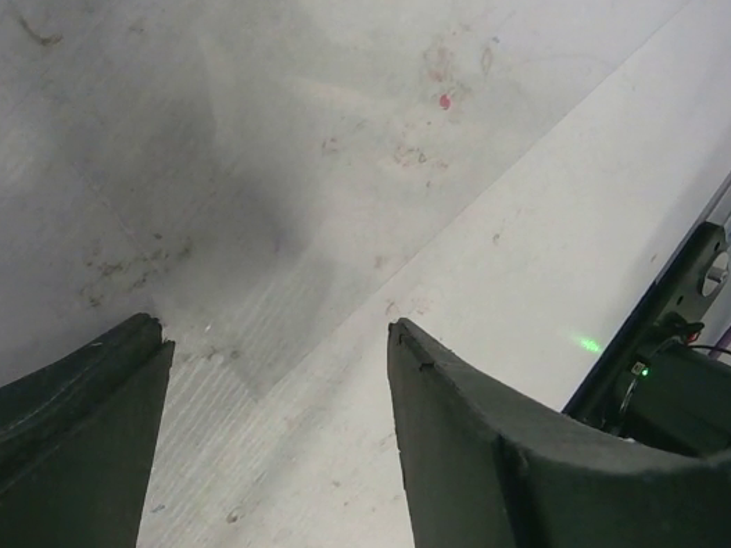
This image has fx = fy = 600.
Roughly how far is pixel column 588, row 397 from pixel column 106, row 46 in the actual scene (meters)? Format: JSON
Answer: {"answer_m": 0.319}
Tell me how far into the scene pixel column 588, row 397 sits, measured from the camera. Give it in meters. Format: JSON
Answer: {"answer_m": 0.354}
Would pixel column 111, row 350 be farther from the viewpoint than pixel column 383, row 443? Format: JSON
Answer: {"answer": false}
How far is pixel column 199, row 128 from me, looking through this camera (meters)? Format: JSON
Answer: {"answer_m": 0.135}
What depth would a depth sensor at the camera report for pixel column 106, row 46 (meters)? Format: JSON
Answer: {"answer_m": 0.114}
